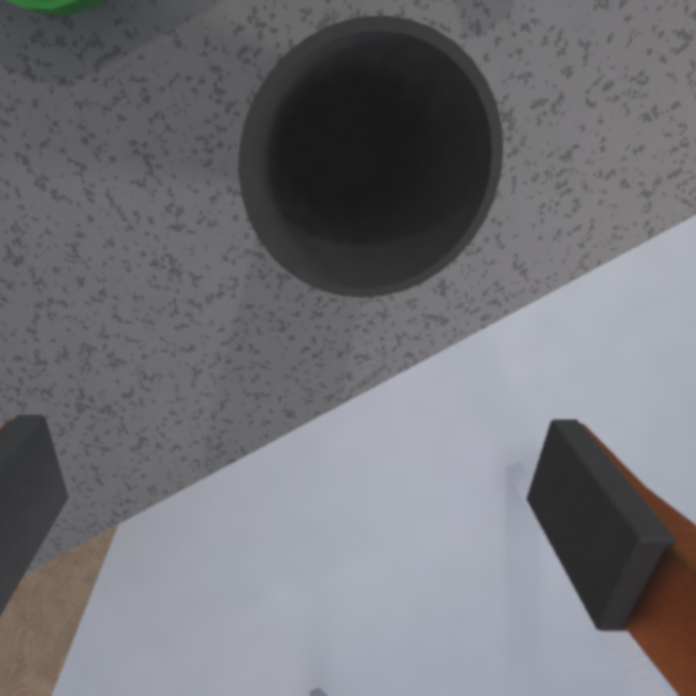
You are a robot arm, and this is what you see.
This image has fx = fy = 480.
Could you estimate how far the cup located at (x=370, y=155) is from the fingertips of the gripper?
1. 7 centimeters
2. 35 centimeters
3. 16 centimeters
3
Tool tip moves 6.5 centimeters along its heading. Still short of the spot at pixel (x=97, y=406) afterwards?
1. No
2. Yes
2
Forward distance along the tool axis, fingertips to the spot at pixel (x=45, y=212)?
1. 15 centimeters
2. 32 centimeters
1
How much do the fingers need to go left or right to get in line with the spot at pixel (x=97, y=406)?
1. left by 12 centimeters
2. right by 12 centimeters
1
To center the spot at pixel (x=45, y=212) on the gripper's axis, what sideways and vertical motion is required?
1. left by 12 centimeters / down by 2 centimeters
2. left by 12 centimeters / up by 2 centimeters
3. right by 12 centimeters / down by 2 centimeters
4. right by 12 centimeters / up by 2 centimeters
2
